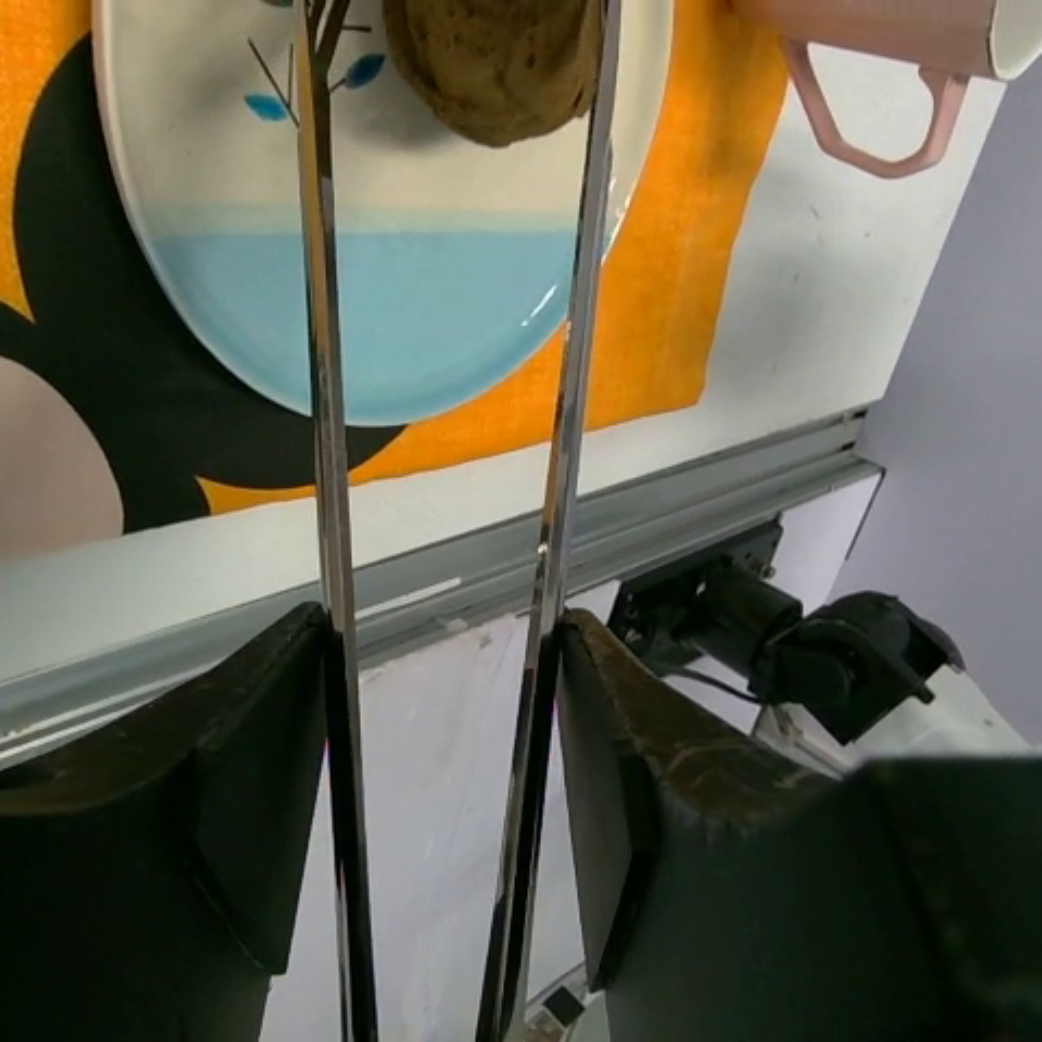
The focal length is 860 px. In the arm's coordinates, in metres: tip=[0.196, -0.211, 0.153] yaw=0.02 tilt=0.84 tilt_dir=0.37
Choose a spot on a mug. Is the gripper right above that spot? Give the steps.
Mug: pixel (960, 42)
Spot straight below the gripper: (94, 389)
Gap right in the picture: about 0.252 m
Gap up in the picture: about 0.069 m
Picture right, in the arm's axes = (cos(yaw), sin(yaw)) = (cos(0.02), sin(0.02)) = (1.000, 0.020)
Picture up, in the arm's axes = (-sin(yaw), cos(yaw)) = (-0.020, 1.000)
Move = gap right * picture right + gap up * picture up = 0.252 * (1.000, 0.020) + 0.069 * (-0.020, 1.000) = (0.251, 0.074) m
Goal = tip + move = (0.196, -0.211) + (0.251, 0.074) = (0.447, -0.137) m
Distance to move = sqrt(0.251^2 + 0.074^2) = 0.262 m
Lined up (within 0.02 m)? 0.262 >= 0.02, so no
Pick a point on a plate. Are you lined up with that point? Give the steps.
Plate: pixel (454, 229)
Spot straight below the gripper: (94, 389)
Gap right in the picture: about 0.124 m
Gap up in the picture: about 0.018 m
Picture right, in the arm's axes = (cos(yaw), sin(yaw)) = (cos(0.02), sin(0.02)) = (1.000, 0.020)
Picture up, in the arm's axes = (-sin(yaw), cos(yaw)) = (-0.020, 1.000)
Move = gap right * picture right + gap up * picture up = 0.124 * (1.000, 0.020) + 0.018 * (-0.020, 1.000) = (0.124, 0.020) m
Goal = tip + move = (0.196, -0.211) + (0.124, 0.020) = (0.320, -0.191) m
Distance to move = sqrt(0.124^2 + 0.020^2) = 0.126 m
Lined up (within 0.02 m)? 0.126 >= 0.02, so no
